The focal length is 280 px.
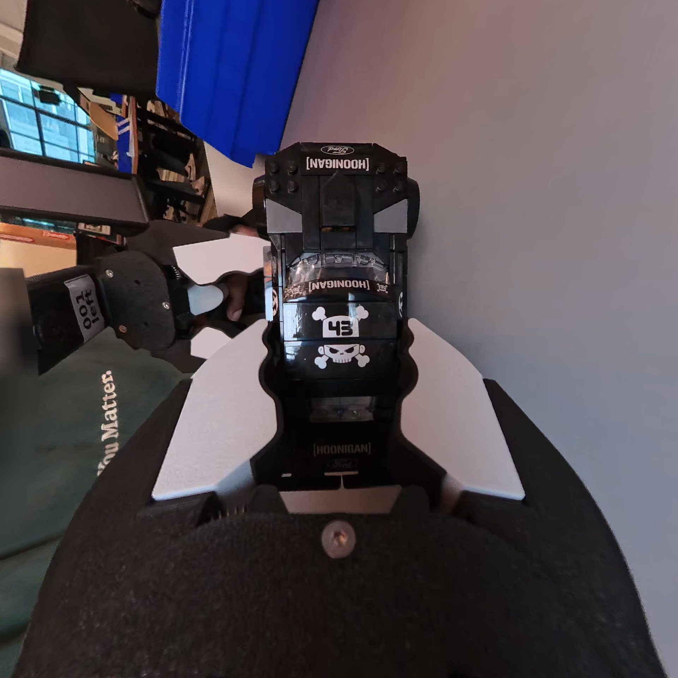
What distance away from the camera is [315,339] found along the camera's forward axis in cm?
12.0

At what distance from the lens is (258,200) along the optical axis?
0.13 m

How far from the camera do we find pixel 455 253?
0.535ft

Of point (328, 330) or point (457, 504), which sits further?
point (328, 330)

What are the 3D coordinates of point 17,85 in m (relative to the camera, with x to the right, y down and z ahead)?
(-4.810, -3.781, 4.251)

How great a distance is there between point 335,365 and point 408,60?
0.21 meters

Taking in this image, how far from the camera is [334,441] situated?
0.13 m

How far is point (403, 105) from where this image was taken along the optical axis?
19.3 centimetres

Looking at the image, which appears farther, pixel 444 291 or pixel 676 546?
pixel 444 291

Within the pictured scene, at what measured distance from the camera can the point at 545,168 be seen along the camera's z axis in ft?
0.43

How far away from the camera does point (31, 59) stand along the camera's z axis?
68.2 cm

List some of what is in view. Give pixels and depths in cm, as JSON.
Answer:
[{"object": "grey label", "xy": [86, 306], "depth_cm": 18.4}, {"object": "green garment", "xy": [55, 422], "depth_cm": 31.5}]

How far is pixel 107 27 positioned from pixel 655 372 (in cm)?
131.6

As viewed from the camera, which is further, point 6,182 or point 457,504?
point 6,182

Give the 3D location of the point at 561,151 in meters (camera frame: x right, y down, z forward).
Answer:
(0.098, -0.083, 0.125)

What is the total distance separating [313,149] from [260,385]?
105mm

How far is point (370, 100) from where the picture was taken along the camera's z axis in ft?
0.71

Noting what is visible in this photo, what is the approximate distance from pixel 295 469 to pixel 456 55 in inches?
9.48
